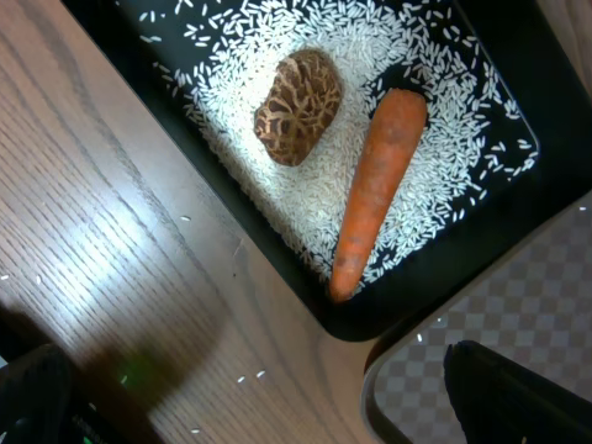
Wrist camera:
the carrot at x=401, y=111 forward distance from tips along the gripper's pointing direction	154 millimeters
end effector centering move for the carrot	right: 79 millimeters / up: 30 millimeters
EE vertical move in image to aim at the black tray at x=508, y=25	up
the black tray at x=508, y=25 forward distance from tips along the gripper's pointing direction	174 millimeters
